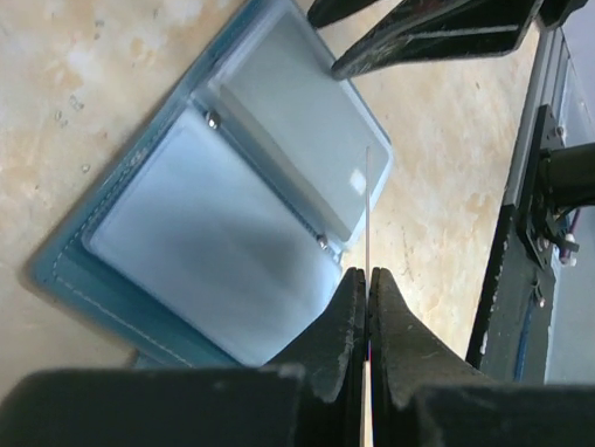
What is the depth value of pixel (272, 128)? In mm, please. About 196mm
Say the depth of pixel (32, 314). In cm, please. About 14.1cm
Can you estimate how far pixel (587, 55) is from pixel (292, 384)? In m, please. About 0.813m
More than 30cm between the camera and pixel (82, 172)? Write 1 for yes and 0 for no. 0
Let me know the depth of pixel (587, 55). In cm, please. About 68.0cm
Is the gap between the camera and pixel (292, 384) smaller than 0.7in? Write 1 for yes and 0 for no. 0
